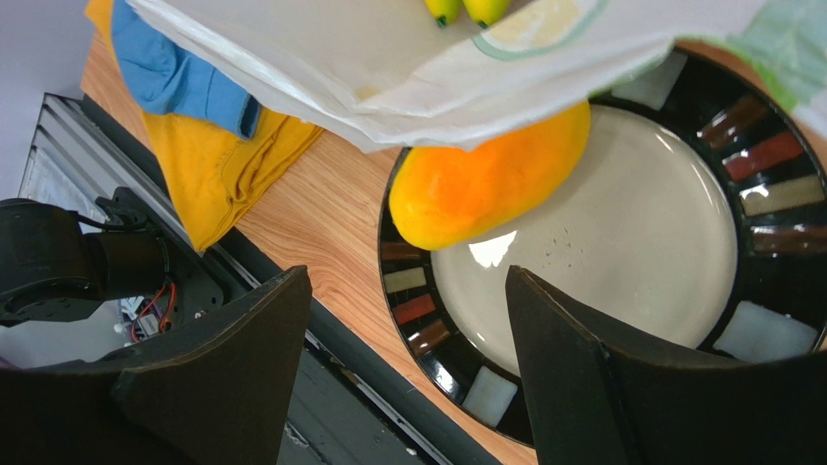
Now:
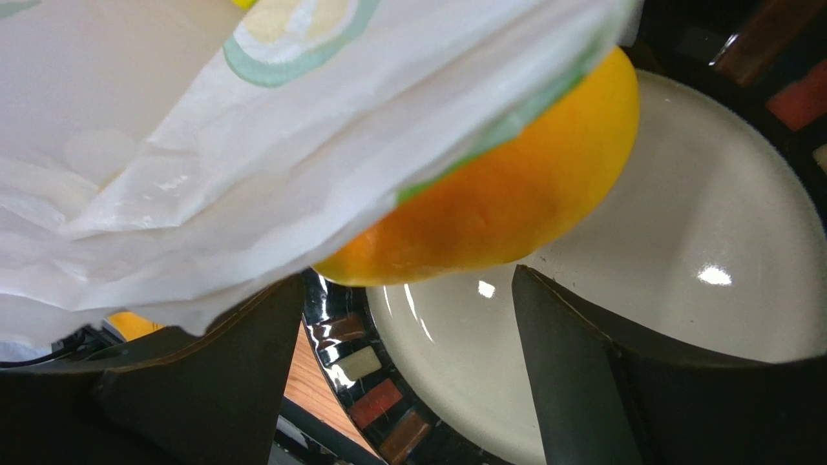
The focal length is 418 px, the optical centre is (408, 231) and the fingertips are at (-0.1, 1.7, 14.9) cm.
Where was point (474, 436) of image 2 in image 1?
[480, 347]
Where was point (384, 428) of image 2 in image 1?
[416, 328]
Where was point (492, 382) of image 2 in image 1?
[502, 312]
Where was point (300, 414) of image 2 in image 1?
[331, 322]
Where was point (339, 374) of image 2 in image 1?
[392, 282]
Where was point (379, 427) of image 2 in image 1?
[412, 326]
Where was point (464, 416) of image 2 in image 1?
[476, 332]
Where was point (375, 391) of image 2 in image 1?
[416, 300]
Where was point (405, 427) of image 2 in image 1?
[432, 330]
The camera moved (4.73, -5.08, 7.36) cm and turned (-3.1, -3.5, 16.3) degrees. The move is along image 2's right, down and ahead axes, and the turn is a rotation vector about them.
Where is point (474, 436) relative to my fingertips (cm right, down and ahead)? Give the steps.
Match in image 1: (480, 347)
Lens distortion: small
With the camera's turn undone = (480, 347) rotated by (3.1, 3.5, -16.3) degrees = (532, 296)
Shift in y = 296 − 436 = -140 px
Pixels from centre = 296 − 231 = 65 px
Depth = (focal length × move down − pixels from centre × move ahead) ÷ shift = (418 × (-5.08) − 65 × 7.36) ÷ (-140) = (-2123.44 − 478.4) ÷ (-140) = -2601.84 ÷ (-140) = 18.6 cm
Right of the camera = (x − centre x) × depth ÷ focal length = (474 − 408) × 18.6 ÷ 418 = 2.9 cm
Down from the camera = (y − centre y) × depth ÷ focal length = (436 − 231) × 18.6 ÷ 418 = 9.1 cm
From the fingertips = (right, down, depth) − fingertips = (2.9, 9.1, 18.6) − (-0.1, 1.7, 14.9) = (3.0, 7.4, 3.7) cm
Is that point where the fingertips would close? no
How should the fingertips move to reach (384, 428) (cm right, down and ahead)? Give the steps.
Match in image 1: (416, 328)
Lens distortion: small
With the camera's turn undone = (416, 328) rotated by (3.1, 3.5, -16.3) degrees = (465, 295)
Shift in y = 295 − 428 = -133 px
Pixels from centre = 295 − 231 = 64 px
Depth = (focal length × move down − pixels from centre × move ahead) ÷ shift = (418 × (-5.08) − 64 × 7.36) ÷ (-133) = (-2123.44 − 471.04) ÷ (-133) = -2594.48 ÷ (-133) = 19.5 cm
Right of the camera = (x − centre x) × depth ÷ focal length = (384 − 408) × 19.5 ÷ 418 = -1.1 cm
Down from the camera = (y − centre y) × depth ÷ focal length = (428 − 231) × 19.5 ÷ 418 = 9.2 cm
From the fingertips = (right, down, depth) − fingertips = (-1.1, 9.2, 19.5) − (-0.1, 1.7, 14.9) = (-1.0, 7.5, 4.6) cm
Is that point where the fingertips would close? no
